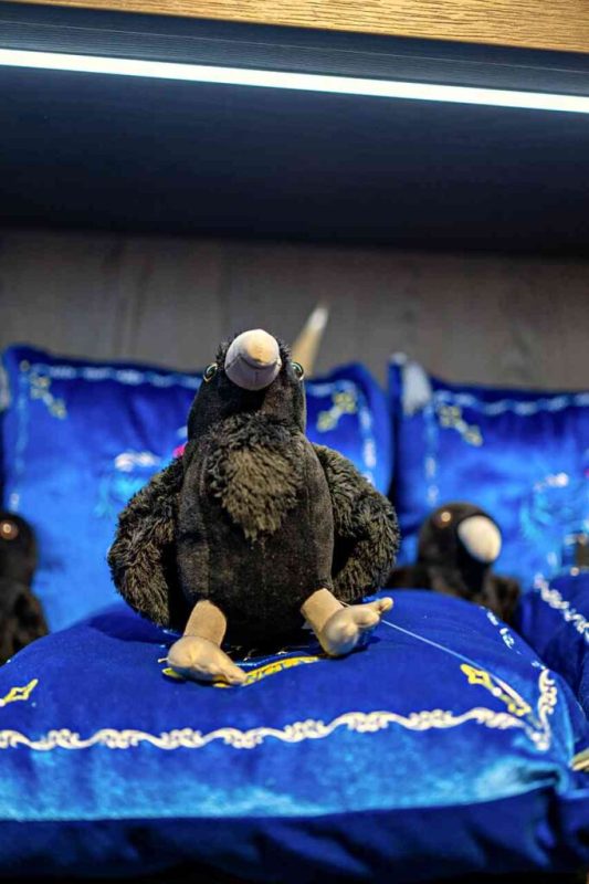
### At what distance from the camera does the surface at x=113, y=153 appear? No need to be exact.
120 centimetres.

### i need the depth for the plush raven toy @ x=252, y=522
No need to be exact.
85 centimetres.

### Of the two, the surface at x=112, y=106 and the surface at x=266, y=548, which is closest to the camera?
The surface at x=266, y=548.

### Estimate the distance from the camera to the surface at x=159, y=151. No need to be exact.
120 centimetres.

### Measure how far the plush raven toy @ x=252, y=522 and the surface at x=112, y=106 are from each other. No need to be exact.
43 centimetres.

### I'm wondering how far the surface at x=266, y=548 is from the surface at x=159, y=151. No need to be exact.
48 centimetres.

